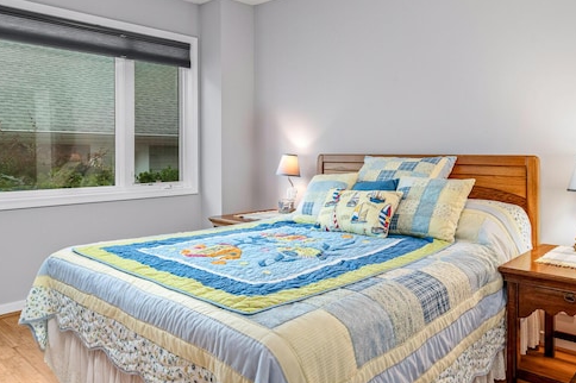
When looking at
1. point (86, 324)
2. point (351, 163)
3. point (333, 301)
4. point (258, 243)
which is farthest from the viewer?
point (351, 163)

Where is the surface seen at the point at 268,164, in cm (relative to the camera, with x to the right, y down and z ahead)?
(-20, -27, 452)

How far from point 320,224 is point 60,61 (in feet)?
8.27

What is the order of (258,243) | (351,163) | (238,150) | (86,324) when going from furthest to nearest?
(238,150) → (351,163) → (258,243) → (86,324)

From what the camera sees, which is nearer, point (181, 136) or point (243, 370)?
point (243, 370)

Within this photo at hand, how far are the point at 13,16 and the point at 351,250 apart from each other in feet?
9.66

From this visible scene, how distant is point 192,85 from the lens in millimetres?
4463

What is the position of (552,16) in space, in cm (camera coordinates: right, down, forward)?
(157, -105, 277)

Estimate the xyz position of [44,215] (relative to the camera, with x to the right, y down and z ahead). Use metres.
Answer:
(-1.90, 0.19, 3.53)

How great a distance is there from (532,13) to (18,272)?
3954 mm

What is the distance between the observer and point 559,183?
110 inches

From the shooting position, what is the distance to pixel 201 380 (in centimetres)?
145

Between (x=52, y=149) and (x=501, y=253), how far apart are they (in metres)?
3.29

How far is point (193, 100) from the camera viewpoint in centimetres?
447

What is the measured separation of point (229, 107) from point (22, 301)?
7.76 ft

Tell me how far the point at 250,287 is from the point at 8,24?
288 cm

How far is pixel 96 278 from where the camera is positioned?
194 centimetres

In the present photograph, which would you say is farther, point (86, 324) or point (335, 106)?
point (335, 106)

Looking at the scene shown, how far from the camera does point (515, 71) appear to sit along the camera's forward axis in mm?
2922

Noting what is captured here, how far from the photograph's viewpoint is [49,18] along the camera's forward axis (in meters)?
3.42

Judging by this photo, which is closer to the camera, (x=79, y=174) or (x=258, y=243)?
(x=258, y=243)

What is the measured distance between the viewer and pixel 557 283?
2130 millimetres

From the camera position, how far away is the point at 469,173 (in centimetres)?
306
